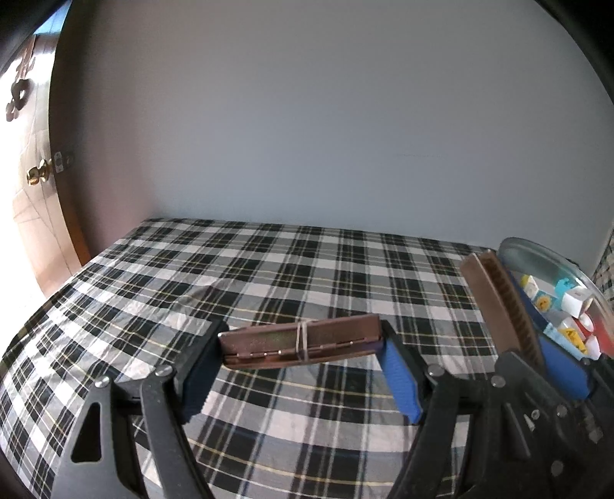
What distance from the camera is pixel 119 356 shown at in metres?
0.165

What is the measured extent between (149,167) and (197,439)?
0.504 metres

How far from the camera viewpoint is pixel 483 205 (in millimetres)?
321

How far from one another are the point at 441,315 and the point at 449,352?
0.053m

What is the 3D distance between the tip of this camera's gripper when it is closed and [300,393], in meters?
0.067

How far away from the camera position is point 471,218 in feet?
1.119

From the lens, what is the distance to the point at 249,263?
30.9 cm

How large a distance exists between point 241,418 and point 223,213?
37.3 centimetres

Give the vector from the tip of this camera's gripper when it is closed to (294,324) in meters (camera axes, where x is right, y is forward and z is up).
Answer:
(-0.002, -0.030, 0.008)

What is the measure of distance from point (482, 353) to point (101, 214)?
2.811 feet

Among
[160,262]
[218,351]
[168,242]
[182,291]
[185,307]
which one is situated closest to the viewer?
[218,351]

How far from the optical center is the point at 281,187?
15.21 inches

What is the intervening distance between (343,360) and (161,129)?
498mm

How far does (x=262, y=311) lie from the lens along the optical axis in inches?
9.07

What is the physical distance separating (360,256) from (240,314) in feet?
0.612

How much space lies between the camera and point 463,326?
0.204 metres

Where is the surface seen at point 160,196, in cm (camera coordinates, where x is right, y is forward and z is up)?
(-30.4, 43.5, 14.5)

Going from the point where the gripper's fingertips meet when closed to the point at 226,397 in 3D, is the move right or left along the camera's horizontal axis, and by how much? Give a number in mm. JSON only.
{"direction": "left", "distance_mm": 55}

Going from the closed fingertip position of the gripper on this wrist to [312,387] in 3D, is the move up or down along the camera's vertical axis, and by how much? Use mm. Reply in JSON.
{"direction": "down", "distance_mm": 59}

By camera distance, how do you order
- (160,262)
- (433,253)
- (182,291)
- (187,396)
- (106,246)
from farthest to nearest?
(106,246) → (433,253) → (160,262) → (182,291) → (187,396)

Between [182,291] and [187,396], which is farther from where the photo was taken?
[182,291]

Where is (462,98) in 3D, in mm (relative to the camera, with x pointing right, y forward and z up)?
(260, 238, 263)

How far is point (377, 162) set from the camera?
33.4 cm

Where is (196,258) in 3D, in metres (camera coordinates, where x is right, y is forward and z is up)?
(-0.149, 0.316, 0.006)

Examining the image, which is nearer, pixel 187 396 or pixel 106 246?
pixel 187 396

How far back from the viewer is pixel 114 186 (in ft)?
1.440
